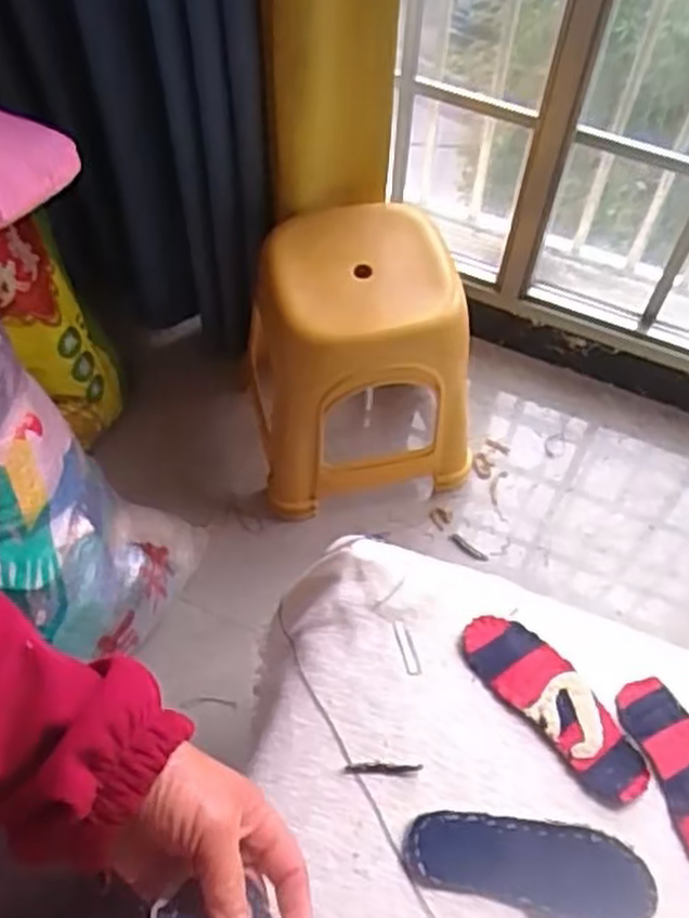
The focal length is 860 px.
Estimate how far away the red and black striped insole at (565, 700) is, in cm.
85.2
